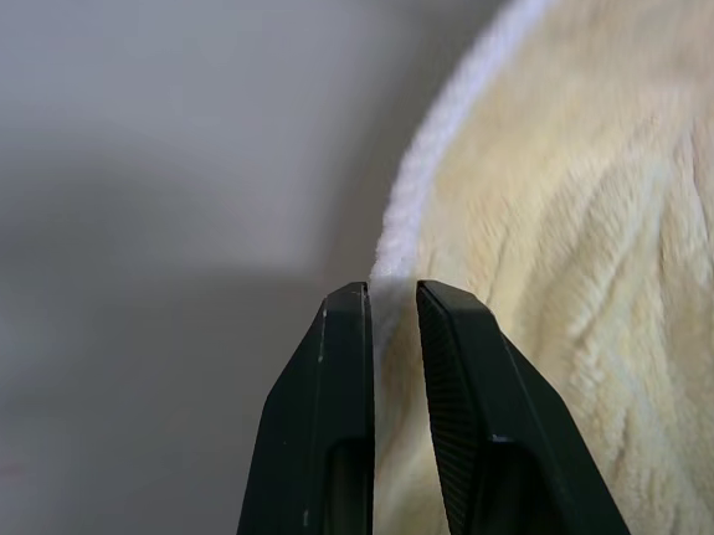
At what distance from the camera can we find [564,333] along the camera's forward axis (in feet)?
0.388

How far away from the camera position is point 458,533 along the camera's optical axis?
71 mm

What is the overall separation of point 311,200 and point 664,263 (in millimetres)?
95

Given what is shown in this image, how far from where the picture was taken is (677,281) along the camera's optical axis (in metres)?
0.124

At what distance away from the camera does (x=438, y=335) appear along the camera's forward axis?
0.260ft

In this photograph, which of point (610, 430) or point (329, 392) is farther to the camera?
point (610, 430)

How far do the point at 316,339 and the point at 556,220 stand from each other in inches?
3.11

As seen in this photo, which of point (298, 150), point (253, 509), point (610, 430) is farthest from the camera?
point (298, 150)

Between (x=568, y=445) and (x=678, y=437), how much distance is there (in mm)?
73

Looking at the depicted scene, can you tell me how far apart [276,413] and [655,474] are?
9.4 centimetres

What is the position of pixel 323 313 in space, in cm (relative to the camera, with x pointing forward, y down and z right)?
(7.8, 0.7, -0.5)

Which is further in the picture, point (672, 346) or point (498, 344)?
point (672, 346)

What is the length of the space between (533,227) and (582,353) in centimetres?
3.2

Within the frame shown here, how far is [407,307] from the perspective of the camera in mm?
93

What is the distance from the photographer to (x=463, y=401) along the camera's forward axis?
6.6cm

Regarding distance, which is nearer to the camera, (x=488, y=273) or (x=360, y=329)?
(x=360, y=329)

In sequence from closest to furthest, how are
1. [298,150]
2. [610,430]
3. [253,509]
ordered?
1. [253,509]
2. [610,430]
3. [298,150]

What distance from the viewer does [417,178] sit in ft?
0.350

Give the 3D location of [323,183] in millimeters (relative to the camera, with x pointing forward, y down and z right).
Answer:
(146, -25, -10)

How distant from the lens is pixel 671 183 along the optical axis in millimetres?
129

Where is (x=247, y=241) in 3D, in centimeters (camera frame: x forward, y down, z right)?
(13.5, -0.7, -3.0)

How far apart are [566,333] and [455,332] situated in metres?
0.057

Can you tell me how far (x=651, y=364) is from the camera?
0.118m
